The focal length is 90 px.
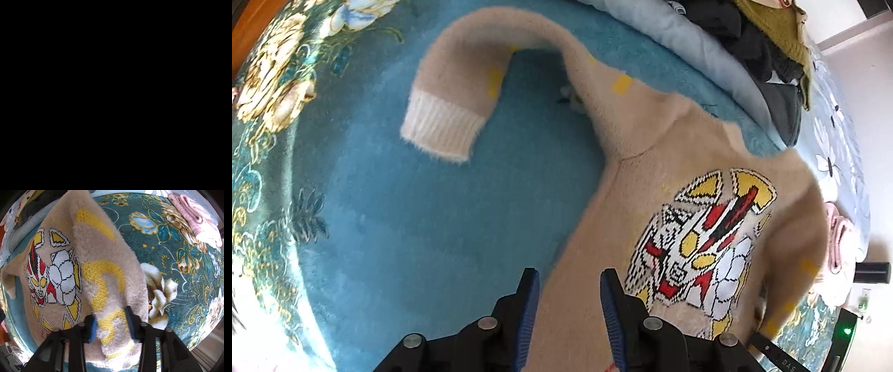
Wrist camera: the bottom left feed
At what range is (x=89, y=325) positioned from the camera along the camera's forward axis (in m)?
0.070

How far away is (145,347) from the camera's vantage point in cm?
4.4

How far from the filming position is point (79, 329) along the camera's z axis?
0.203 feet

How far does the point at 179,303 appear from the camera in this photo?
0.560ft

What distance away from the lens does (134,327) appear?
6.8 centimetres

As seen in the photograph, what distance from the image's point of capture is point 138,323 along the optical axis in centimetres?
7.2
